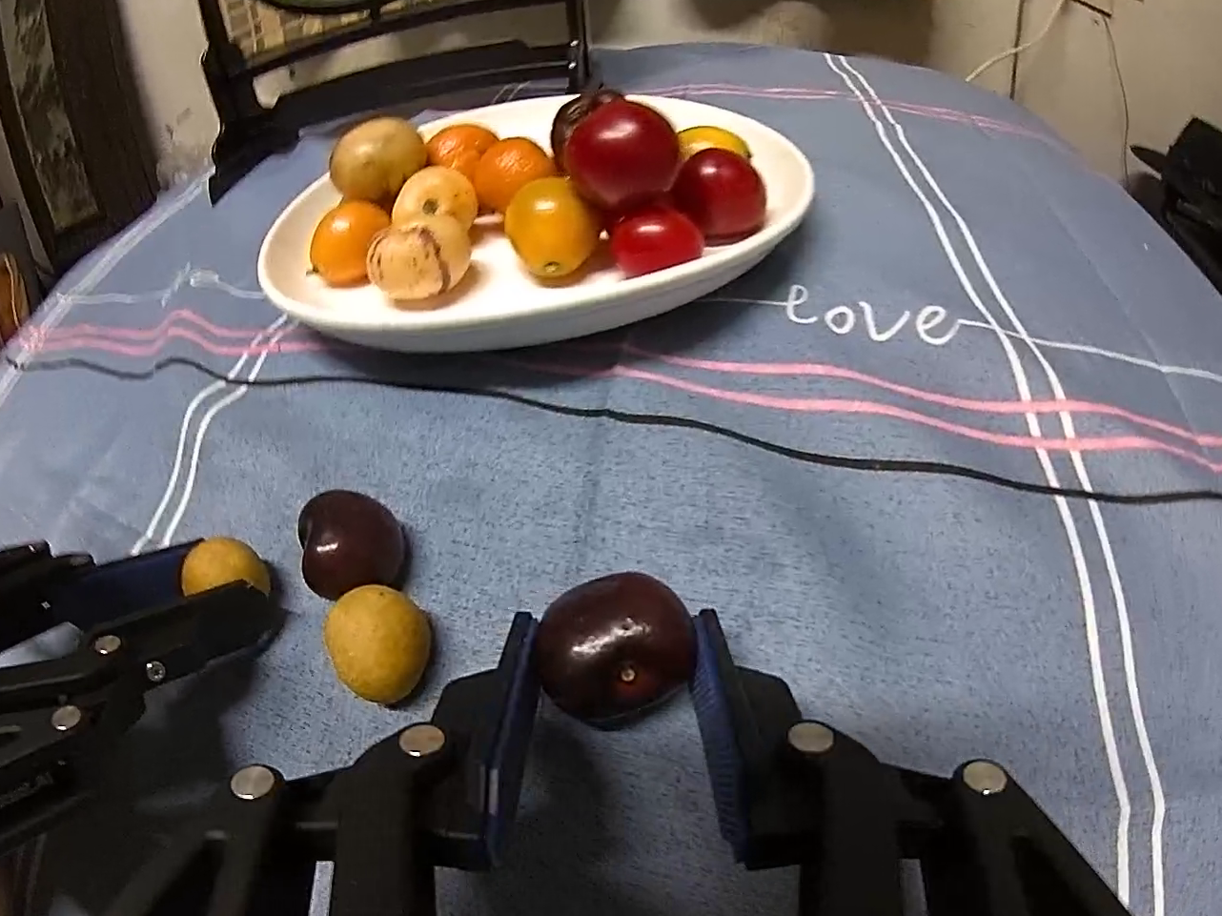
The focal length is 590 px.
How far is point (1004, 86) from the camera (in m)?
0.705
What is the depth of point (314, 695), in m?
0.129
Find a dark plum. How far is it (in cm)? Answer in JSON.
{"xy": [615, 646], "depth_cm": 10.5}
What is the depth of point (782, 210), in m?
0.217
